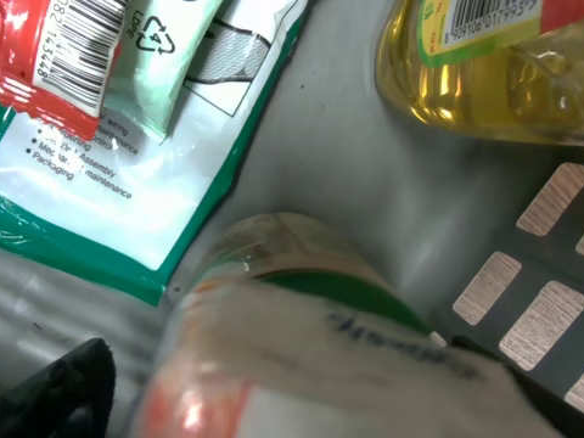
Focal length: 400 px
**Question:** How far are the spot at (343, 155) and the spot at (146, 321) from each other, in mm?
**Answer:** 99

**Question:** How far are the spot at (400, 157) and the spot at (32, 200) from each other, in mm?
**Answer:** 124

**Question:** How far are the spot at (430, 138) and the spot at (166, 191) from each other, in mm?
**Answer:** 94

**Question:** Would you say the spot at (32, 200) is behind the spot at (430, 138), depth-wise, from the camera's view?
**Answer:** no

